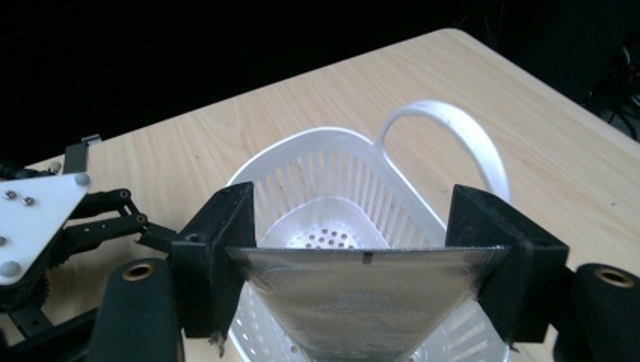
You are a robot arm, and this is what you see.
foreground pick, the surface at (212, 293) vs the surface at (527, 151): the surface at (212, 293)
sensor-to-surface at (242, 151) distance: 344 mm
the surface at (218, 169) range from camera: 331 mm
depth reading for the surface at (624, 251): 259 mm
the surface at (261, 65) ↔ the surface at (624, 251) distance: 975 mm
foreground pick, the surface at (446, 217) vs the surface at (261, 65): the surface at (446, 217)
